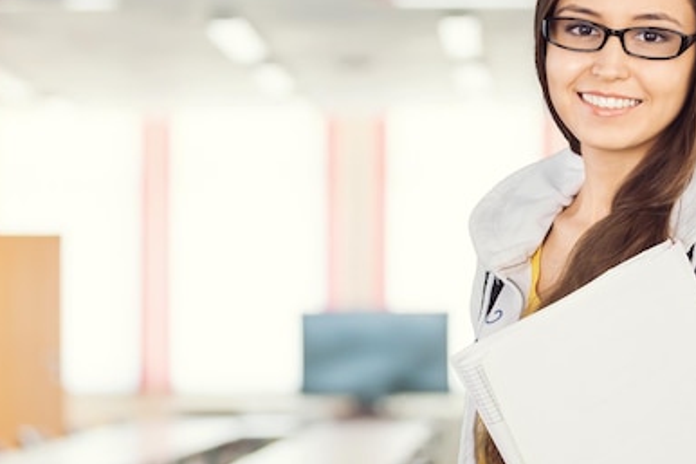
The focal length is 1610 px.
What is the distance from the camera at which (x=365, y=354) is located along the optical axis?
1343 centimetres

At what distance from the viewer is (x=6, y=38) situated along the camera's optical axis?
10.1 meters

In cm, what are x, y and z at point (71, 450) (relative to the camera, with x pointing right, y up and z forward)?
(-161, -127, 940)

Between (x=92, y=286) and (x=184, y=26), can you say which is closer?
(x=184, y=26)

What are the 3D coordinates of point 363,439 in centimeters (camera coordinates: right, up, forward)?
(10, -132, 1029)

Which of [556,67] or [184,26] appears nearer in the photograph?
[556,67]

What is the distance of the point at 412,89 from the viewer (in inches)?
486

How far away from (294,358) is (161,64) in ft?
12.5

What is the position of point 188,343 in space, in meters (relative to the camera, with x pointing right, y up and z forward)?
(-1.39, -0.98, 14.11)

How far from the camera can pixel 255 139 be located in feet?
46.7

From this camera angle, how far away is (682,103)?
4.72ft

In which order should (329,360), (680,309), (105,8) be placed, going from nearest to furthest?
1. (680,309)
2. (105,8)
3. (329,360)

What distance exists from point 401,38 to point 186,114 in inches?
171

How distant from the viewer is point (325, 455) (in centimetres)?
904

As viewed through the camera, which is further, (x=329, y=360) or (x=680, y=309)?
(x=329, y=360)

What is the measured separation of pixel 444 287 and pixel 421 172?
1018 mm

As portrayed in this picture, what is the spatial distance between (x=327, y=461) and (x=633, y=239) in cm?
737

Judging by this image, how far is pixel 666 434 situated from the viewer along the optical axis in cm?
138

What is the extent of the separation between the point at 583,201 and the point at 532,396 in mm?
274

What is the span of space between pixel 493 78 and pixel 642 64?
10379mm

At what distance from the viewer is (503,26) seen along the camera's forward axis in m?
9.48

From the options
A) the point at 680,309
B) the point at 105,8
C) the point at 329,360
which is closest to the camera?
the point at 680,309

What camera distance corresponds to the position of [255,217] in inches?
556
